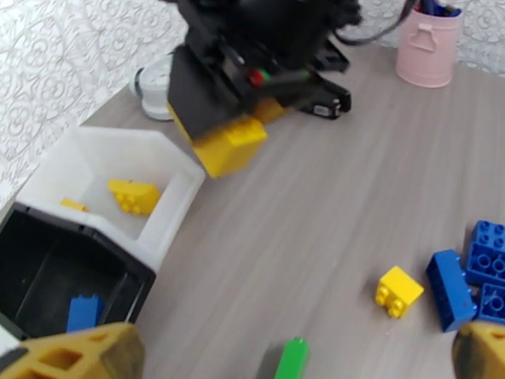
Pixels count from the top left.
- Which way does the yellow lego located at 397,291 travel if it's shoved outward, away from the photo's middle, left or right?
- Right
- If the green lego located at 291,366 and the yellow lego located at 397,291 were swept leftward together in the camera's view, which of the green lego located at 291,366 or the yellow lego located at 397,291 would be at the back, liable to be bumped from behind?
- The yellow lego
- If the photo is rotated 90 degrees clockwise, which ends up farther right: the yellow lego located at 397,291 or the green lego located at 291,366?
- The yellow lego
